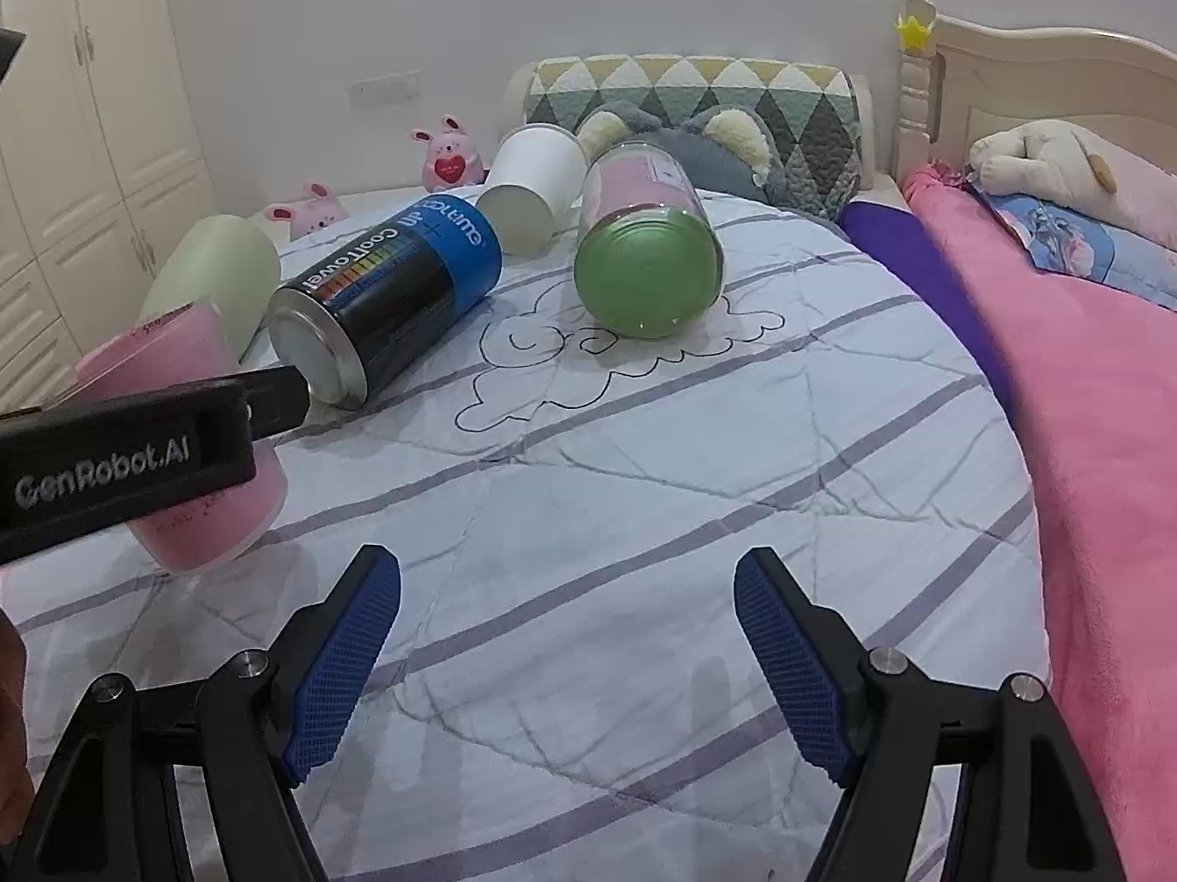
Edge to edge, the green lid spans 6.4cm.
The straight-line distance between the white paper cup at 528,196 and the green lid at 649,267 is 12.2cm.
